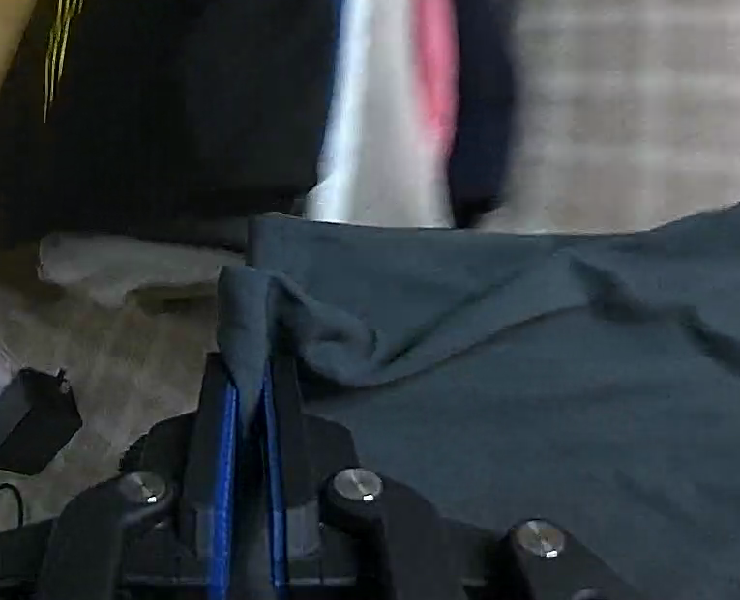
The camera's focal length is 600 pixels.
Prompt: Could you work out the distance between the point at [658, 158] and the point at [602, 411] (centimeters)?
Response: 11.2 cm

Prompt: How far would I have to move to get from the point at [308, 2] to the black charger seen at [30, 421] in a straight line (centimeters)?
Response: 29.1 cm

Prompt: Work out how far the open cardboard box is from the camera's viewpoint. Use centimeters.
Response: I can't see the open cardboard box here.

